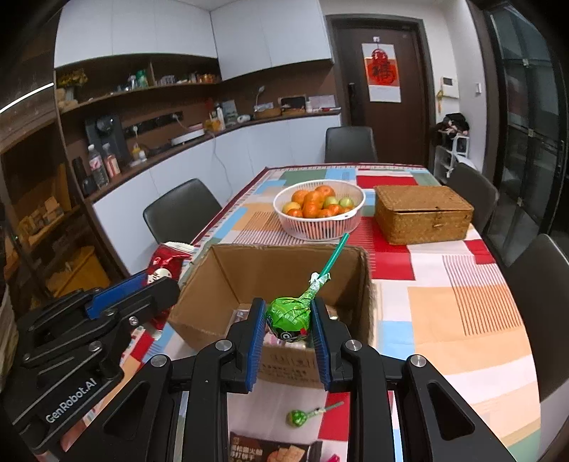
Which is nearer to us in this shot, the surface at (275, 218) or the patchwork tablecloth seen at (462, 320)?
The patchwork tablecloth seen at (462, 320).

Does the surface at (427, 150) fall at a range of less than 3 feet from the camera?
No.

distance camera the surface at (290, 114)
Measure in feet.
About 5.7 feet.

Camera-wise, the surface at (383, 100) or the surface at (186, 138), which is closer?
The surface at (186, 138).

Along the viewing direction, how far away is the surface at (333, 321) in feet?
About 0.3 feet.

What's the depth of the surface at (266, 72) in this frame in feet?
About 5.3 feet.

How far off is the surface at (427, 150) from the surface at (383, 100) in feet?
About 2.3 feet.

